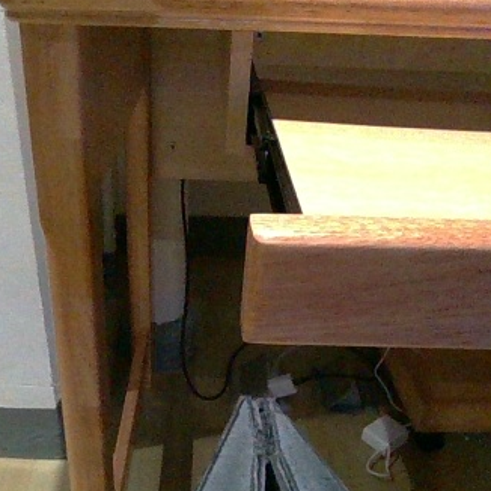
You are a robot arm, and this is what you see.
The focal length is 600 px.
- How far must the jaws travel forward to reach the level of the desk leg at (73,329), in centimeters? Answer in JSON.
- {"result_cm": 34.5}
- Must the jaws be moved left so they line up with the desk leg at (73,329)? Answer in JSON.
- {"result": true}
